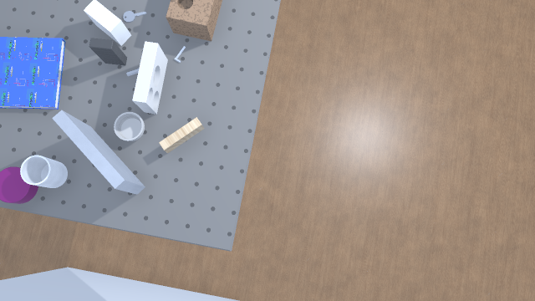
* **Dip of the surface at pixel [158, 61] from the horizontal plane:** 89°
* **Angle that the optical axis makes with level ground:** 80°
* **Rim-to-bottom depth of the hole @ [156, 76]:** 0.01 metres
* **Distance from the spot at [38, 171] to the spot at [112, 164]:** 0.19 metres
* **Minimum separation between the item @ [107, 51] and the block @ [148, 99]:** 0.05 metres
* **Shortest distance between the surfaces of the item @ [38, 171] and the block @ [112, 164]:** 0.06 metres
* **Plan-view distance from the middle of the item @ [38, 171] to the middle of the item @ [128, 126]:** 0.16 metres
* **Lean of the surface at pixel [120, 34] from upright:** 0°
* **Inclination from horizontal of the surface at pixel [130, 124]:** 0°
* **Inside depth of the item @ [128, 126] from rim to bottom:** 0.02 metres
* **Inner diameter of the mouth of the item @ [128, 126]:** 0.05 metres
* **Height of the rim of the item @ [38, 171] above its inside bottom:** 0.06 metres
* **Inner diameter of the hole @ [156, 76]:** 0.04 metres
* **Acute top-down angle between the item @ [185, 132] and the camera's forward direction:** 55°
